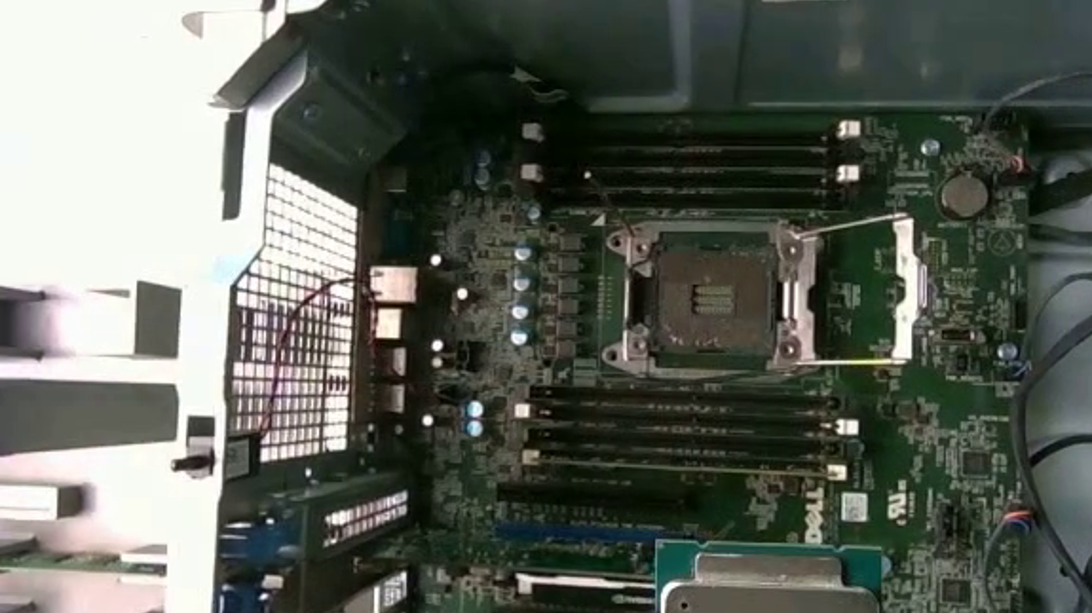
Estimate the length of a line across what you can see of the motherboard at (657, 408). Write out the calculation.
Actual span ≈ 29.4 cm
Opposite edges: (380, 406), (1007, 411)
Apparent span = √((1007 − 380)² + (411 − 406)²) = 627 px
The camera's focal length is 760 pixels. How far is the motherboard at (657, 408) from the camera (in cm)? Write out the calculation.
Depth = focal length × actual span / apparent span = 760 × 29.4 / 627 = 35.6 cm
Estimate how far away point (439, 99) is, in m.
0.362
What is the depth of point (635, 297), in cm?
36.4
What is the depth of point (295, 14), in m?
0.238
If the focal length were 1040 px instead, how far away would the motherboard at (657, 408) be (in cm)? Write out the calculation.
Depth = focal length × actual span / apparent span = 1040 × 29.4 / 627 = 48.8 cm
